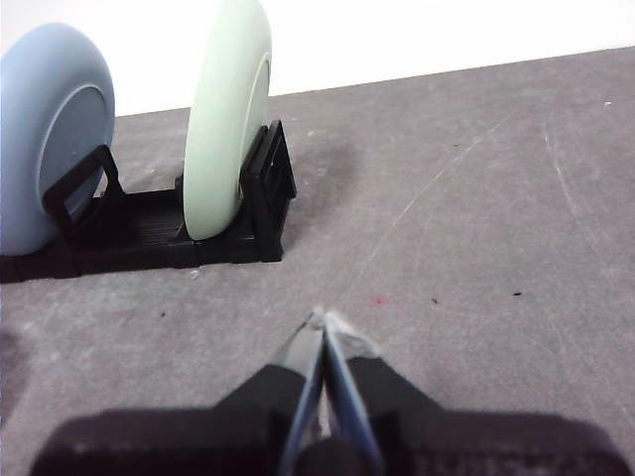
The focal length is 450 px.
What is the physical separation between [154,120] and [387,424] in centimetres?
76.8

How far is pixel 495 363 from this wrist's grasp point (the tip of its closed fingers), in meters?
0.160

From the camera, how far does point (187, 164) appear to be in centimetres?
28.0

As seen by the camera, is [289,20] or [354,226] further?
[289,20]

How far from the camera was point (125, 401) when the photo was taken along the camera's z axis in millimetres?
271

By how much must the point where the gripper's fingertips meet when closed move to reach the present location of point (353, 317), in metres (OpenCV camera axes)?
(0.019, 0.029, 0.167)

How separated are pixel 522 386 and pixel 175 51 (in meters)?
0.712

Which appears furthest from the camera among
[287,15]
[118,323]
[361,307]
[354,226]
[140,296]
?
[287,15]

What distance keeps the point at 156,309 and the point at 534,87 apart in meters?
0.547

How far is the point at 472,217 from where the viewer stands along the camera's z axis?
375 millimetres

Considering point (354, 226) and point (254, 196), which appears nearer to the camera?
point (254, 196)

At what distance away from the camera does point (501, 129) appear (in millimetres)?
509

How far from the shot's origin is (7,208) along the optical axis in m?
0.322

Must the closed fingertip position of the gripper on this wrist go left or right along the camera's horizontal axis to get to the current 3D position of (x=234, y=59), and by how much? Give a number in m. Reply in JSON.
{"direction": "left", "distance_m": 0.057}

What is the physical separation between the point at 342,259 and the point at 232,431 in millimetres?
303

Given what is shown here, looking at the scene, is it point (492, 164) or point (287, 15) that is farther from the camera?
point (287, 15)

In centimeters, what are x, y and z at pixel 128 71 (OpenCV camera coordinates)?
(-32.9, -27.6, 75.1)

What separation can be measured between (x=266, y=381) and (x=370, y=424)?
0.94 inches

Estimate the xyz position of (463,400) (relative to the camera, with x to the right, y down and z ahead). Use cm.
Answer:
(7.3, 8.7, 23.8)

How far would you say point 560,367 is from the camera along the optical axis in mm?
246

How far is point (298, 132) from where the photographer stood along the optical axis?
23.65 inches

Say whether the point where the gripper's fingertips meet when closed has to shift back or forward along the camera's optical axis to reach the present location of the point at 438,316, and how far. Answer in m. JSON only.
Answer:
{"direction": "forward", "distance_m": 0.156}

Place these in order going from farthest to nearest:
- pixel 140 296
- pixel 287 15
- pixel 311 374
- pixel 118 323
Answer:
pixel 287 15
pixel 140 296
pixel 118 323
pixel 311 374

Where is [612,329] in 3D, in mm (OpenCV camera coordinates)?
(166, 54, 260)

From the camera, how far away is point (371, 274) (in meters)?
0.335

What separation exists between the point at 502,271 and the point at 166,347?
0.781 ft

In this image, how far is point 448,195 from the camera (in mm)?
410
